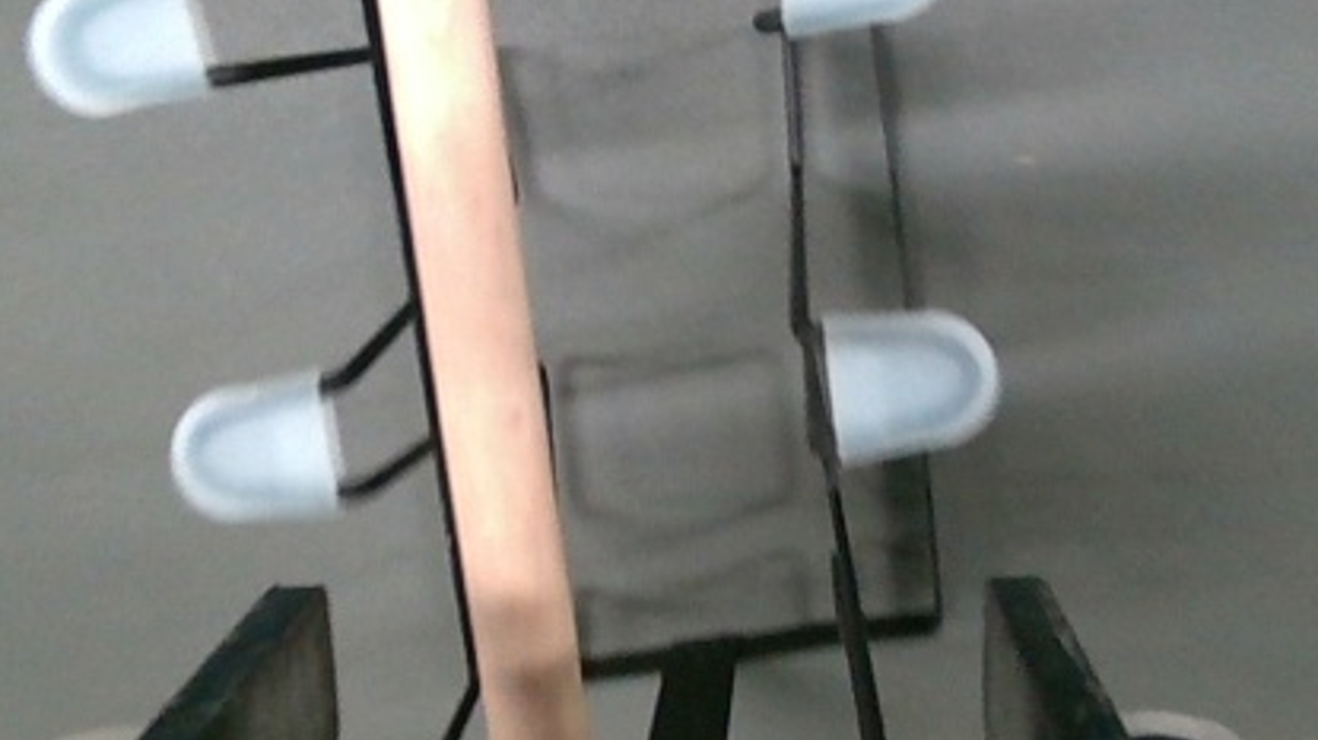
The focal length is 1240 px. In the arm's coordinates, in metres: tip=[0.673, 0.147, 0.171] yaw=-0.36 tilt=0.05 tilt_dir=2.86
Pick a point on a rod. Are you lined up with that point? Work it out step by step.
Rod: at (462, 262)
Spot straight below the gripper: (736, 380)
Offset right in the picture ~ -0.021 m
Offset up in the picture ~ 0.057 m
Picture right, in the arm's axes = (cos(yaw), sin(yaw)) = (cos(-0.36), sin(-0.36)) = (0.936, -0.352)
Picture up, in the arm's axes = (-sin(yaw), cos(yaw)) = (0.352, 0.936)
Move = offset right * picture right + offset up * picture up = -0.021 * (0.936, -0.352) + 0.057 * (0.352, 0.936) = (0.000, 0.061) m
Target = tip + move = (0.673, 0.147) + (0.000, 0.061) = (0.673, 0.208) m
Distance to move = sqrt(0.000**2 + 0.061**2) = 0.061 m
Lined up (within 0.02 m)? 0.061 >= 0.02, so no
